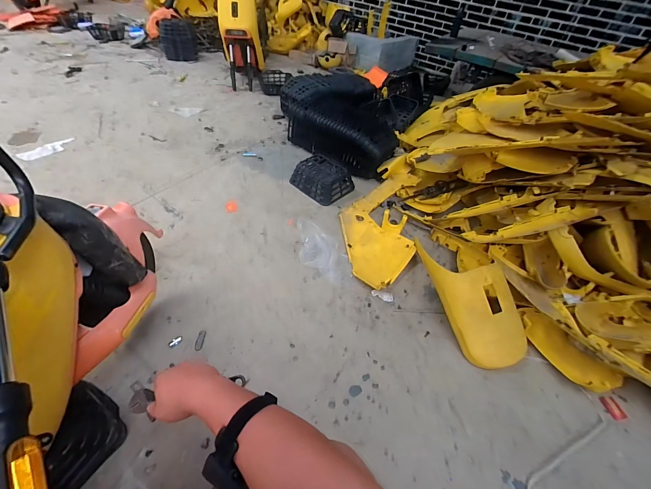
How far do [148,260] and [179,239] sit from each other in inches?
13.10

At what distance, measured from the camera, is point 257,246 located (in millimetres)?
1341

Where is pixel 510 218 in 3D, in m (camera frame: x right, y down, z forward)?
(0.862, -0.120, 1.381)

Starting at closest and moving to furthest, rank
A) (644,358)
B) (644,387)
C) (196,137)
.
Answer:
(644,387) → (644,358) → (196,137)

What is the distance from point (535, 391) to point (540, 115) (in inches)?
46.26

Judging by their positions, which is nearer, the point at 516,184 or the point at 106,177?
the point at 516,184

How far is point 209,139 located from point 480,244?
1.745 meters

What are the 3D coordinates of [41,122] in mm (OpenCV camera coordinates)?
(-1790, -770, 1874)

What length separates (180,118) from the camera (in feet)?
6.944

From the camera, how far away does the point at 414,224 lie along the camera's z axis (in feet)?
5.013

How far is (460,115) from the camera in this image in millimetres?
1645

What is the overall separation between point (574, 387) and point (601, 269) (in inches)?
25.55

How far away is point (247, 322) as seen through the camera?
3.521ft

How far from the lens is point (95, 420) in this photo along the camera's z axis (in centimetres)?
72.2

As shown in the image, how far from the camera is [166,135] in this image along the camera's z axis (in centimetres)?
194.3

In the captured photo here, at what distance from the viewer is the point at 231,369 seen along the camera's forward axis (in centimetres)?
96.1

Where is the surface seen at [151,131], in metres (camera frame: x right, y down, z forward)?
(-1.150, -0.747, 1.958)

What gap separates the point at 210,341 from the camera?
1.009 meters

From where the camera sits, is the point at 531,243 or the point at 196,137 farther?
the point at 196,137

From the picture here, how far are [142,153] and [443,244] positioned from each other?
1.781 metres

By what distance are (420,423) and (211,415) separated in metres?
0.745

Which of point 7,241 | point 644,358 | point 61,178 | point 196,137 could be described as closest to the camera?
point 7,241
